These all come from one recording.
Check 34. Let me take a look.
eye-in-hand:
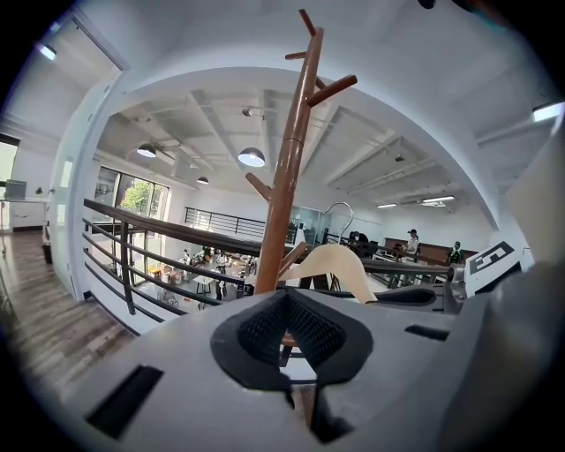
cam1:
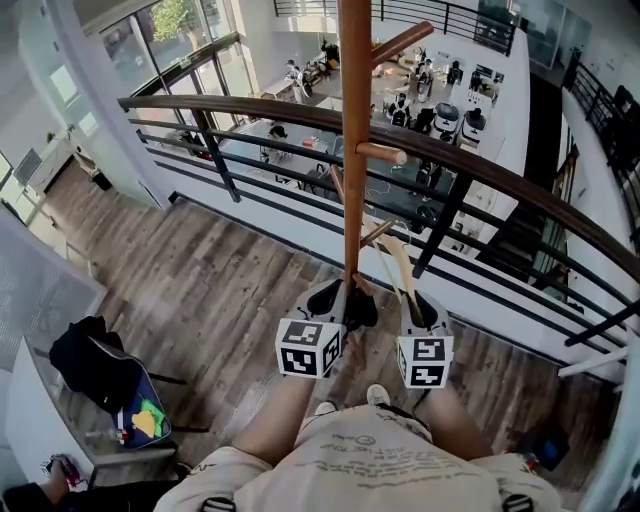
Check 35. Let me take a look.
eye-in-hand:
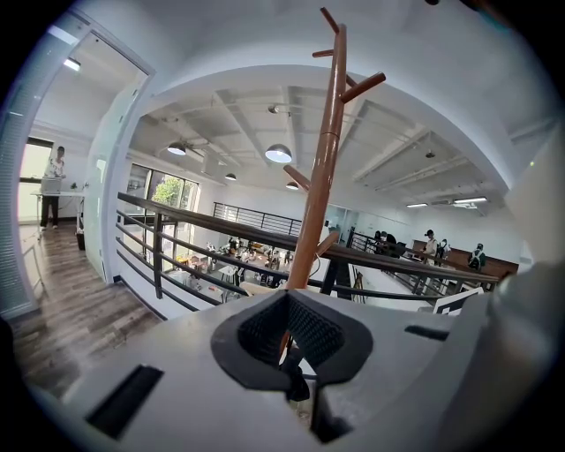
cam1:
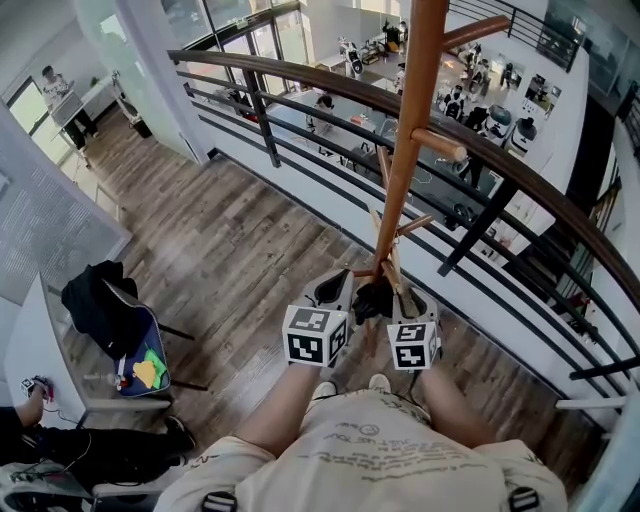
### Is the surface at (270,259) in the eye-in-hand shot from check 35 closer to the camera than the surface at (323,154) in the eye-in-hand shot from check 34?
Nope.

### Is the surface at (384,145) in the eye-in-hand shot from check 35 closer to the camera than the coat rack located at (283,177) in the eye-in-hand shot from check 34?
Nope.

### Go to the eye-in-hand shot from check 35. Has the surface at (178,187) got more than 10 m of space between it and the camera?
Nope.

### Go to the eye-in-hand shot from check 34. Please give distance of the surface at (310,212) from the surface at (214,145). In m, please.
4.79

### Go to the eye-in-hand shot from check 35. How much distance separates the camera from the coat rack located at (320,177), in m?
0.18

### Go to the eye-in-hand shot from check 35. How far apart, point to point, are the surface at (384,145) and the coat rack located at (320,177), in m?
4.60

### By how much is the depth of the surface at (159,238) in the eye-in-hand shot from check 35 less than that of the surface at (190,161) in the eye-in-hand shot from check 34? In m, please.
3.11

